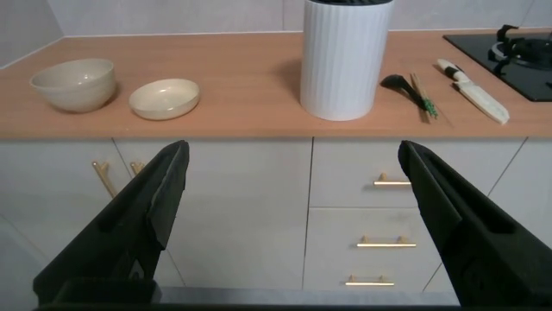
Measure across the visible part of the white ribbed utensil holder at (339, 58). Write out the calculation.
True size ≈ 12.3 cm
Edges: (304, 57), (381, 61)
Size in the image = √((381 - 304)² + (61 - 57)²) = 77 px
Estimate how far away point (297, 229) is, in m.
0.680
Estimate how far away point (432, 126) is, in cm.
47.9
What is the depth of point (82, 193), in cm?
64.2
